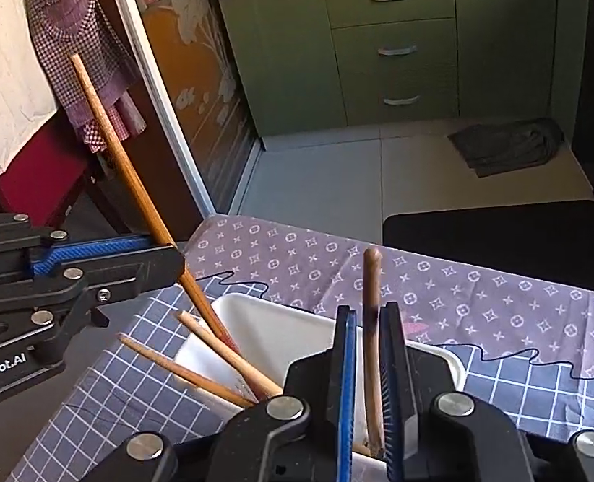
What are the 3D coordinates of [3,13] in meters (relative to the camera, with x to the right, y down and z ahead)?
(-0.807, -0.573, 0.878)

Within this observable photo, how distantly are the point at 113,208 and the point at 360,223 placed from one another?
0.943 meters

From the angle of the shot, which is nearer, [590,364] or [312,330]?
[312,330]

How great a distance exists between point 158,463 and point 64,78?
50.90 inches

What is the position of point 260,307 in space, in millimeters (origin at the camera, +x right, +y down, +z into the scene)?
(-21, 37, 249)

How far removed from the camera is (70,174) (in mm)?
1370

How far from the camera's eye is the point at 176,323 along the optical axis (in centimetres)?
46.2

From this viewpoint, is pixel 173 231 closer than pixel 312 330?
No

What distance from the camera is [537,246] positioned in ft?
4.100

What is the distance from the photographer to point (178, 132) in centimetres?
127.0

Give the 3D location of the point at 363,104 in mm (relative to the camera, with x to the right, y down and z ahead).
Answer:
(262, -558, 1744)

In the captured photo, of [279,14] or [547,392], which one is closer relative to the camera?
[547,392]

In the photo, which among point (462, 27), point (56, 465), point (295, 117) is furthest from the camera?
point (295, 117)

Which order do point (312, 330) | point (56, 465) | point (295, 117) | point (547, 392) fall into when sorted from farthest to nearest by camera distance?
point (295, 117), point (56, 465), point (547, 392), point (312, 330)

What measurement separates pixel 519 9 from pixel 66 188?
5.623ft

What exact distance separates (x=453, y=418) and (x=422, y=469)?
0.037ft

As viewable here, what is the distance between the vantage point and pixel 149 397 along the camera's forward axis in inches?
15.81

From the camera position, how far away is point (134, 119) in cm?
126.7

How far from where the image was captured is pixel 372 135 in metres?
1.873

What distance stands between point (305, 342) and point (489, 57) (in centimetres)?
162.7

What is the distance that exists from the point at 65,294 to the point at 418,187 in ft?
5.162

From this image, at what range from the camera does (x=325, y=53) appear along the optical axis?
1599mm

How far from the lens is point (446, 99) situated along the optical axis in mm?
1668
